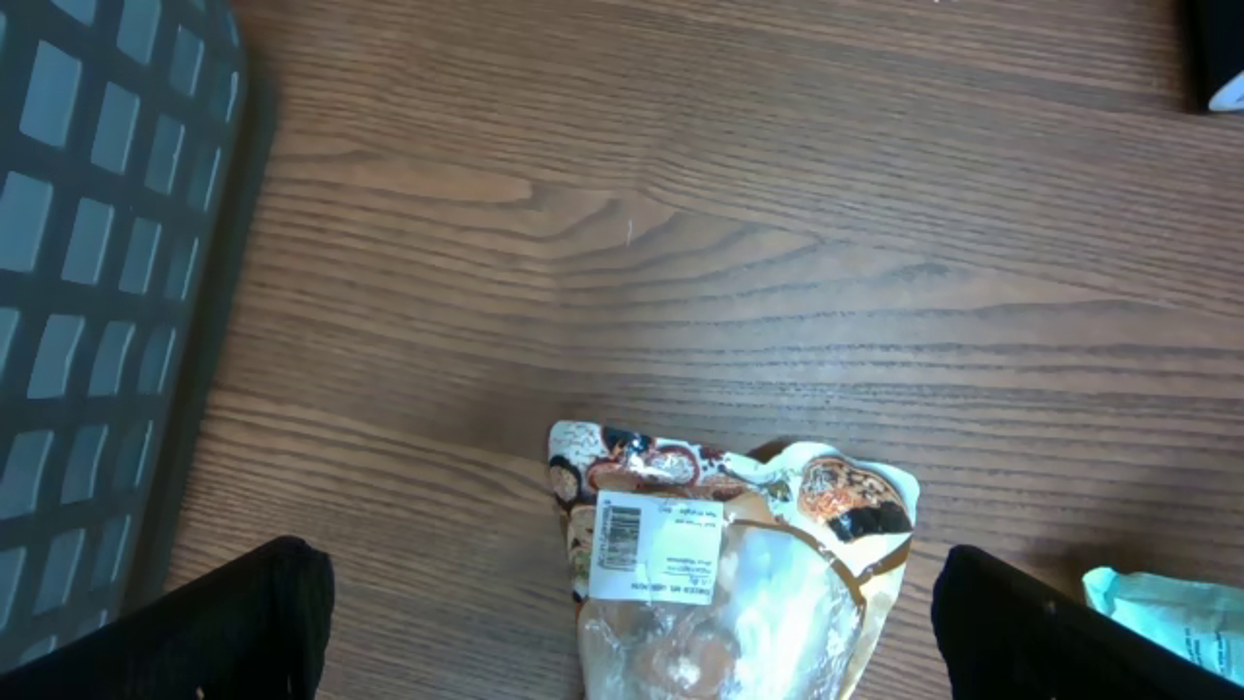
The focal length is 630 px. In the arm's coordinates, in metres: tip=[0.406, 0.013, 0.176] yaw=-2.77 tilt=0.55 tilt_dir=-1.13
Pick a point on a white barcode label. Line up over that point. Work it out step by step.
White barcode label: pixel (657, 533)
Where the gripper would land: (638, 473)
Offset right in the picture ≈ 0.007 m
Offset up in the picture ≈ -0.022 m
Picture right, in the arm's axes = (cos(yaw), sin(yaw)) = (cos(-2.77), sin(-2.77)) = (-0.932, -0.363)
Picture up, in the arm's axes = (-sin(yaw), cos(yaw)) = (0.363, -0.932)
Move = offset right × picture right + offset up × picture up = 0.007 × (-0.932, -0.363) + (-0.022) × (0.363, -0.932) = (-0.015, 0.018) m
Goal = tip + move = (0.406, 0.013) + (-0.015, 0.018) = (0.391, 0.031) m
Distance to move = √((-0.015)² + 0.018²) = 0.023 m
Lined up to begin with (within 0.02 m)? 0.023 ≥ 0.02, so no
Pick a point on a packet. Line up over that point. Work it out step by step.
Packet: pixel (735, 553)
Where the gripper would land: (638, 473)
Offset right in the picture ≈ 0.038 m
Offset up in the picture ≈ -0.030 m
Picture right, in the arm's axes = (cos(yaw), sin(yaw)) = (cos(-2.77), sin(-2.77)) = (-0.932, -0.363)
Picture up, in the arm's axes = (-sin(yaw), cos(yaw)) = (0.363, -0.932)
Move = offset right × picture right + offset up × picture up = 0.038 × (-0.932, -0.363) + (-0.030) × (0.363, -0.932) = (-0.046, 0.014) m
Goal = tip + move = (0.406, 0.013) + (-0.046, 0.014) = (0.360, 0.027) m
Distance to move = √((-0.046)² + 0.014²) = 0.048 m
Lined up to begin with (within 0.02 m)? 0.048 ≥ 0.02, so no
